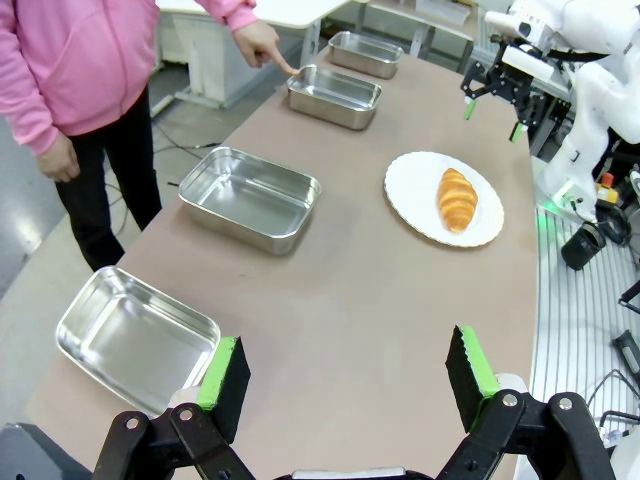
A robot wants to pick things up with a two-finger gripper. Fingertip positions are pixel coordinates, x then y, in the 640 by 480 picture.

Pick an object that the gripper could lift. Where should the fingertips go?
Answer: [[289, 223], [320, 231]]

